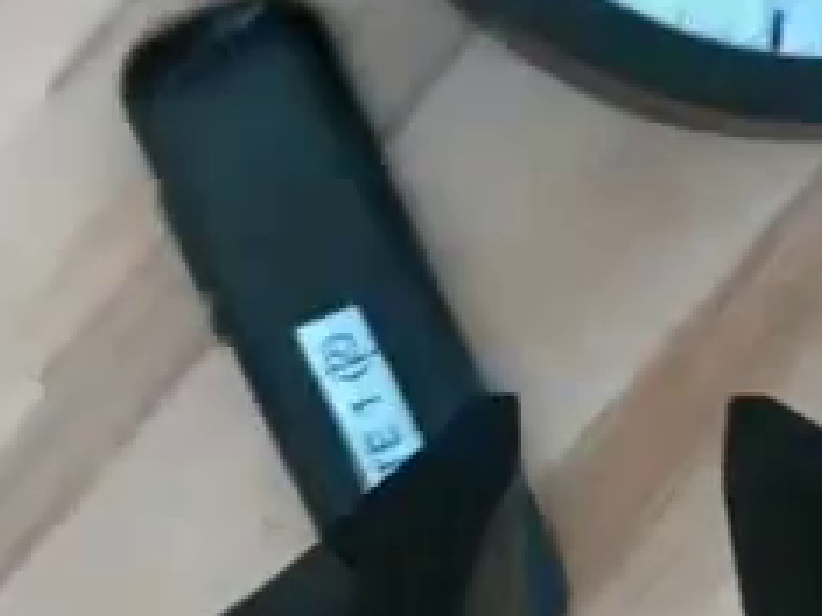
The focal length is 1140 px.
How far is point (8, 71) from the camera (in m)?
0.247
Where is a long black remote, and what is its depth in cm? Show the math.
Pixel: (285, 208)
Edges: (206, 297), (403, 205)
Apparent span = sqrt((403 - 206)**2 + (297 - 205)**2) = 217 px
True span ~ 4.5 cm
Depth = focal length * true span / apparent span = 1140 * 4.5 / 217 = 23.6 cm
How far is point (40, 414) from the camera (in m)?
0.251
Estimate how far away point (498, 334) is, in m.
0.254
